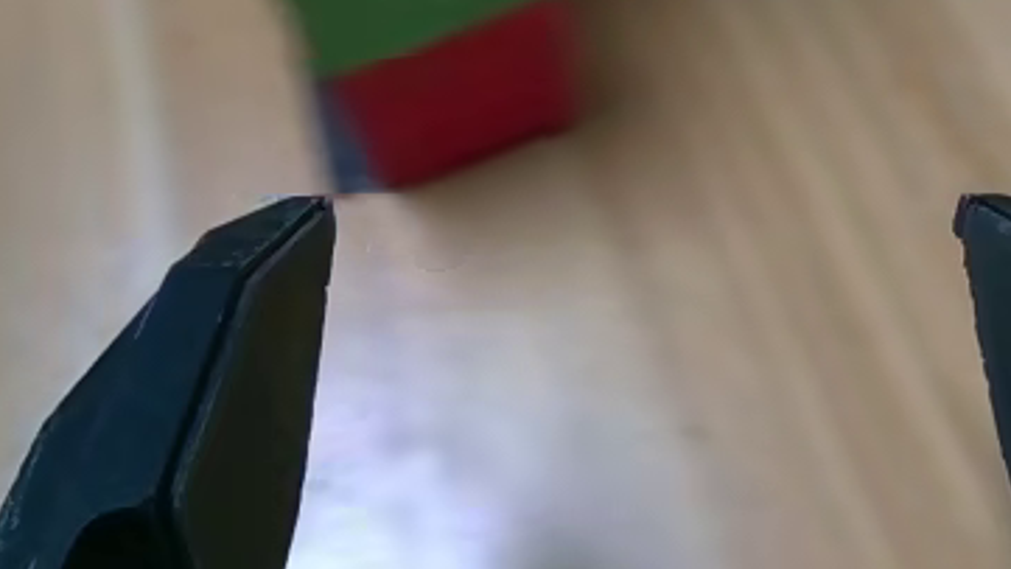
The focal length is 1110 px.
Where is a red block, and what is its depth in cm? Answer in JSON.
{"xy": [443, 107], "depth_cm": 19.3}
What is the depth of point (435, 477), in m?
0.181
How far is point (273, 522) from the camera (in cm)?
9.9
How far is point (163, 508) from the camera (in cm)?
7.7
